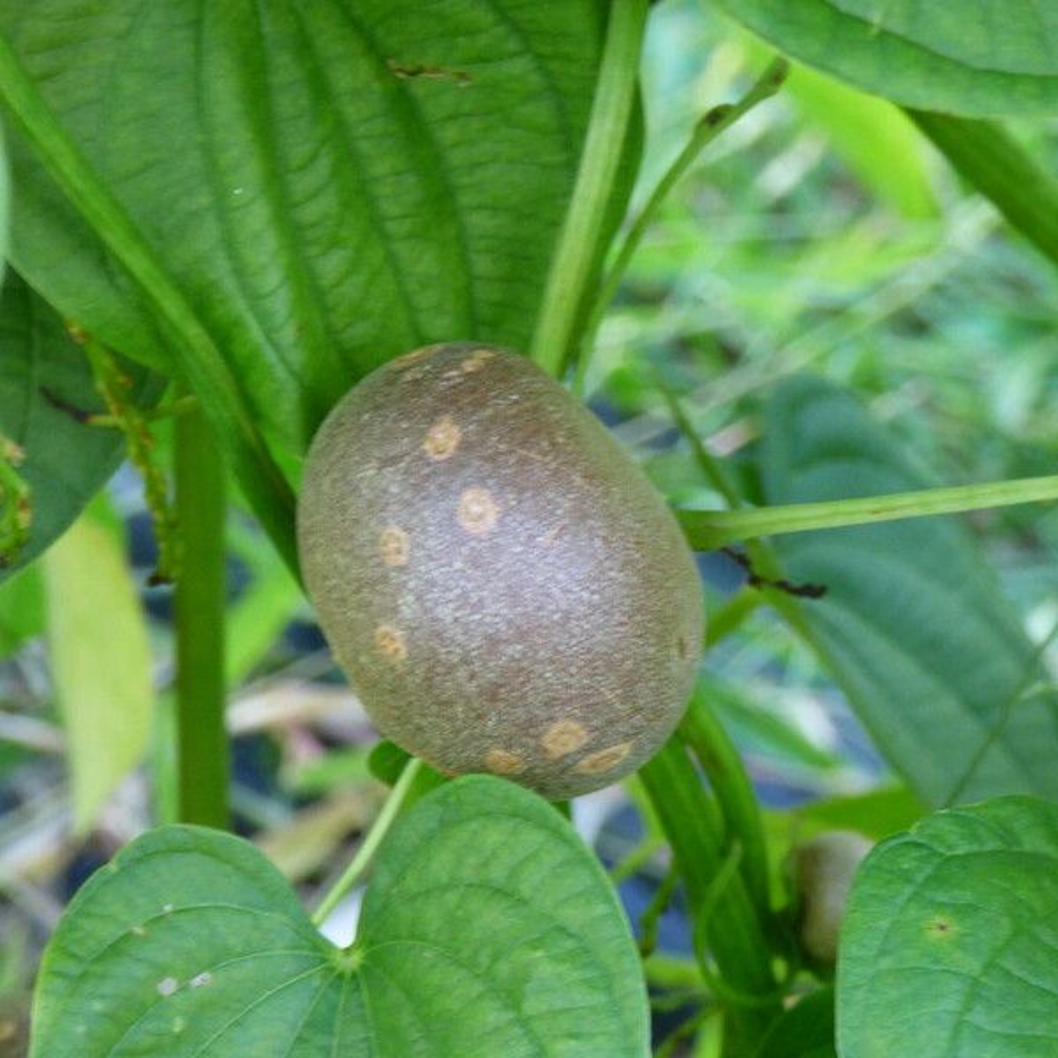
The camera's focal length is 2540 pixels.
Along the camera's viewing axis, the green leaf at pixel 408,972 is 32.7 centimeters out.
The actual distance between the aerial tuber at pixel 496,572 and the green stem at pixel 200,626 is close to 13.9 centimeters.
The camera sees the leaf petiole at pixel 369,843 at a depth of 35.1 centimeters.
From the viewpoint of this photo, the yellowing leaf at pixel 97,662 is 54.1 centimeters away.
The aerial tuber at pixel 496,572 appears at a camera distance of 32.6 centimeters.
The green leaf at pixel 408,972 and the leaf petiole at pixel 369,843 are 2.8 centimeters apart.
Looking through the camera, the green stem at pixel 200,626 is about 45.3 centimeters away.
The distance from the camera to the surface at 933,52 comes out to 31.4 centimeters.
